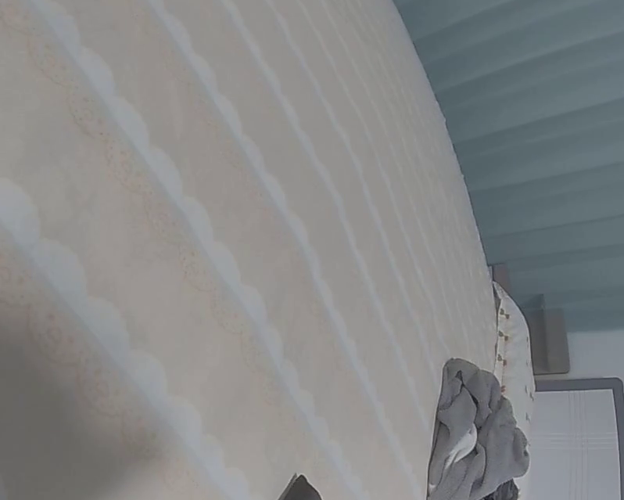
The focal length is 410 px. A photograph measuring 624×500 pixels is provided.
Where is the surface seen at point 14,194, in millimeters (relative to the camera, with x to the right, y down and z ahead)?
(-101, -24, 118)

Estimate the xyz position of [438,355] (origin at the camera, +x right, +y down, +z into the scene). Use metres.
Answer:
(0.185, 0.143, 0.594)

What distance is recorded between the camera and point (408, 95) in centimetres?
78.0

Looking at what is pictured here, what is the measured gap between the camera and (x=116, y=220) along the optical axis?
15.7 cm

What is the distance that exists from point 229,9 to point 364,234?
22.1 centimetres

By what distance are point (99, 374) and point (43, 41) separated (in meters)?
0.145

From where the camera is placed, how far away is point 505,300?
4.638 ft

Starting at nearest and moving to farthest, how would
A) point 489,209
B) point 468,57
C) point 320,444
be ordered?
1. point 320,444
2. point 468,57
3. point 489,209

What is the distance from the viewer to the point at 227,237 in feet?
0.715

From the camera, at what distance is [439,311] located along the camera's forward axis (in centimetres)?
63.6

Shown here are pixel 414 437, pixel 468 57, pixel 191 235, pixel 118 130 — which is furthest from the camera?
pixel 468 57

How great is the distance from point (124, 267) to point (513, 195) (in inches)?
62.72

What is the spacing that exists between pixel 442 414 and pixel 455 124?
3.702ft

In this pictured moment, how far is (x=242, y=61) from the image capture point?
274 mm

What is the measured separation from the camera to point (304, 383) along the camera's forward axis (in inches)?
10.30

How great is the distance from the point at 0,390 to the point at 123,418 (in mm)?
53

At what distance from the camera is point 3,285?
108mm

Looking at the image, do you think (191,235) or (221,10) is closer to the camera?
(191,235)

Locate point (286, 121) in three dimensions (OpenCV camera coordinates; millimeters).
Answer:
(-15, -95, 309)

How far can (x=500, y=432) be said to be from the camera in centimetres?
57.6

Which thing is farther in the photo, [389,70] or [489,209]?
[489,209]

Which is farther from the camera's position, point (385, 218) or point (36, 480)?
point (385, 218)

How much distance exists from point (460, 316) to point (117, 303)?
0.740 meters
